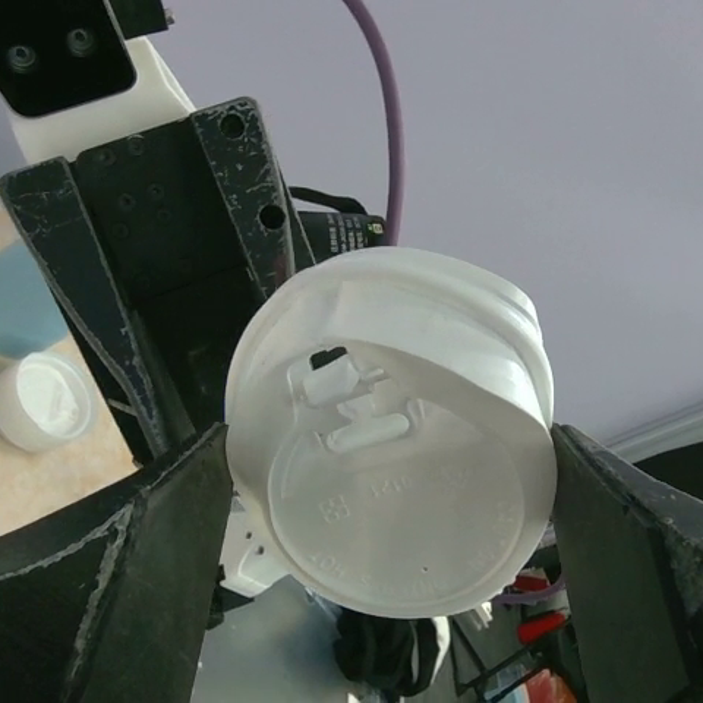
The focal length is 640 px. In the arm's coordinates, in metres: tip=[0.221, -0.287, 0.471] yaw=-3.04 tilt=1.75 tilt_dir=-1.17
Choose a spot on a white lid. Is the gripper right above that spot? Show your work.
White lid: pixel (393, 450)
Where the gripper would land: (388, 433)
Offset right in the picture ≈ -0.002 m
Offset up in the picture ≈ -0.010 m
Picture right, in the arm's axes = (cos(yaw), sin(yaw)) = (cos(-3.04), sin(-3.04)) = (-0.995, -0.101)
Picture up, in the arm's axes = (-sin(yaw), cos(yaw)) = (0.101, -0.995)
Move = offset right * picture right + offset up * picture up = -0.002 * (-0.995, -0.101) + (-0.010) * (0.101, -0.995) = (0.001, 0.010) m
Goal = tip + move = (0.221, -0.287) + (0.001, 0.010) = (0.222, -0.277) m
Length of the move = sqrt(0.001^2 + 0.010^2) = 0.010 m
Lined up (within 0.02 m)? 0.010 < 0.02, so yes
